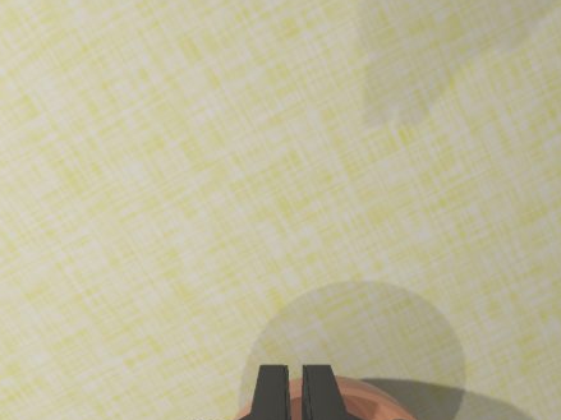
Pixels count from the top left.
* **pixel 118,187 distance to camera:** 248 mm
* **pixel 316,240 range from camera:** 257 mm
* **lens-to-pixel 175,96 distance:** 240 mm
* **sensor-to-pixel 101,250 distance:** 254 mm
